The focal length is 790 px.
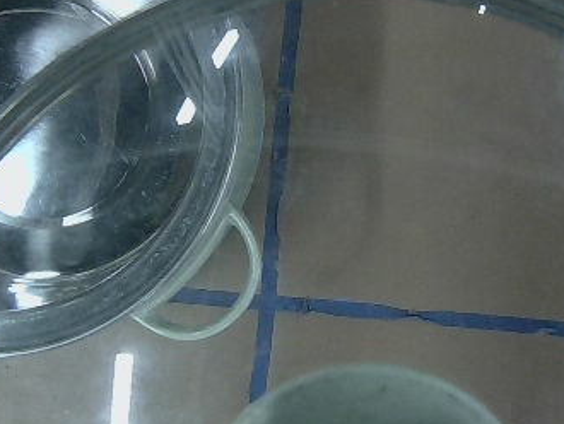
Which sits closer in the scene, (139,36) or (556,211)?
(139,36)

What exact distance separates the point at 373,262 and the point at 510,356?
10.7cm

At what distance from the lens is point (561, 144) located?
48.3 cm

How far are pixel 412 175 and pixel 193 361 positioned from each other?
0.182 metres

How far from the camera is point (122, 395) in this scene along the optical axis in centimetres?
48.1

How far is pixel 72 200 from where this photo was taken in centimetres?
36.4

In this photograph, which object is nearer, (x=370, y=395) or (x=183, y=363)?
(x=370, y=395)

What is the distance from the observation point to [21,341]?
0.367 metres

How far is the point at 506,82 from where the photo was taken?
0.476 m

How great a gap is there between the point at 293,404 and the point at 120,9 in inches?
13.41

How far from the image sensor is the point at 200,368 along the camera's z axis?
503 mm

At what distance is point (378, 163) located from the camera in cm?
49.4

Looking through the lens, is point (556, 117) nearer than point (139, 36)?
No

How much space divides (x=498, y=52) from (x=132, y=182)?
24.2cm

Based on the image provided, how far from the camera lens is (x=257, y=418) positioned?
15.8cm

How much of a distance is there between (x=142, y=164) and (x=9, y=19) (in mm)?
154

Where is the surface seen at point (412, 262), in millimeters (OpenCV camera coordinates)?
(83, 32, 498)

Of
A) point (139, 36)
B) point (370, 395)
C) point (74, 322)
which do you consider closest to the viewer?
point (370, 395)

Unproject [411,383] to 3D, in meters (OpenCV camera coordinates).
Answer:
(0.026, 0.035, 0.160)

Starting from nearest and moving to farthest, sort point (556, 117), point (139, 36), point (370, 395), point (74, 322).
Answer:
point (370, 395)
point (139, 36)
point (74, 322)
point (556, 117)

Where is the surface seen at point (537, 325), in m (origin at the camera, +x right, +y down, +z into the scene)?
(0.163, 0.073, 0.498)

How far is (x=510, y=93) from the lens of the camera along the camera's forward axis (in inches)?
18.76

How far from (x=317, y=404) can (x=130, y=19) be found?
3.75 inches
